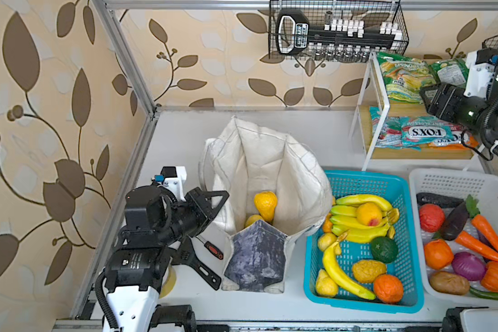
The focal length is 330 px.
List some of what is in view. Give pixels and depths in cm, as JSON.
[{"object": "black socket tool set", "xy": [339, 40], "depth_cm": 84.8}]
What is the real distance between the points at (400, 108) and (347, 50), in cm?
22.5
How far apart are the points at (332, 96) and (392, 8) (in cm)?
38.3
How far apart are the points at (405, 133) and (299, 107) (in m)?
0.475
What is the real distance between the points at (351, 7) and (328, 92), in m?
0.345
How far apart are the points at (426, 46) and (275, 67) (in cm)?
49.2
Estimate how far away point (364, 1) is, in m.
0.913
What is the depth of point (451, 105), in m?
0.620
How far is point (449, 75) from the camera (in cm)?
80.4
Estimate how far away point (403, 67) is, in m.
0.808
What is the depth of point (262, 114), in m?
1.217
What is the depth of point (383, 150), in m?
0.881
